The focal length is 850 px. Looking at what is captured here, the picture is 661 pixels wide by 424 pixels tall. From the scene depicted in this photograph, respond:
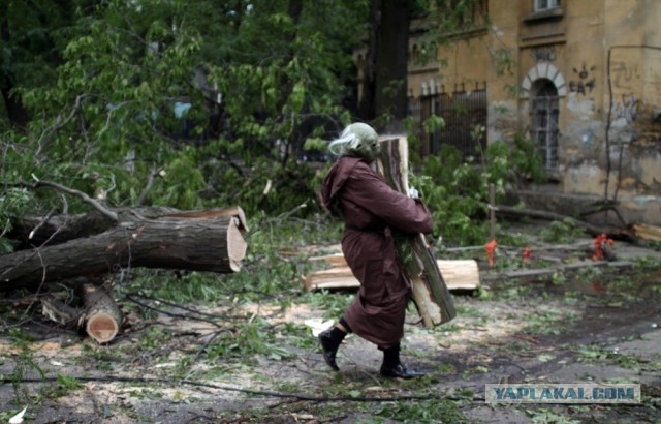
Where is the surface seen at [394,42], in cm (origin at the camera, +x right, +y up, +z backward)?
(114, 303, -1531)

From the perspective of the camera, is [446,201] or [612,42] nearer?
[446,201]

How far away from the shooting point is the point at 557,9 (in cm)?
1670

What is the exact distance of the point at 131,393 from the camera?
5586mm

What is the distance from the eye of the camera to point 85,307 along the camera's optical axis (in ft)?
22.9

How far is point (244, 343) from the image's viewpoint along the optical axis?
6.82m

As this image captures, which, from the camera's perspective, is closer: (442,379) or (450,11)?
(442,379)

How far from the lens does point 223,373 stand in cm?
616

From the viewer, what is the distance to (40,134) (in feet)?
32.2

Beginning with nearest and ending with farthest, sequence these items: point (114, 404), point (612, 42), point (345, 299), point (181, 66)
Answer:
point (114, 404), point (345, 299), point (181, 66), point (612, 42)

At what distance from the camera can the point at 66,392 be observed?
5.55m

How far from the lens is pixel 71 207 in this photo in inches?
327

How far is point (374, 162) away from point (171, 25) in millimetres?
9085

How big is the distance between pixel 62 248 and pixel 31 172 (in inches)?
59.0

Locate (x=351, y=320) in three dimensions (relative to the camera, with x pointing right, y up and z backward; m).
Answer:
(0.15, -0.76, -6.00)

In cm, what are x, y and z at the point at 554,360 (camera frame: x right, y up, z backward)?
(176, -116, -670)

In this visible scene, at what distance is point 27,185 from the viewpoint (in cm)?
770

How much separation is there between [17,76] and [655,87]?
12.5m

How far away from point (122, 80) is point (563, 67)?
914 cm

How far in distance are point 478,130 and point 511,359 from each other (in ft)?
28.8

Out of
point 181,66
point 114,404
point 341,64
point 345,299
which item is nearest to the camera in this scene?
point 114,404

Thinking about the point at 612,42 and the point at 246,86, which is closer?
the point at 246,86

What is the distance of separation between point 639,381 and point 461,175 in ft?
25.7
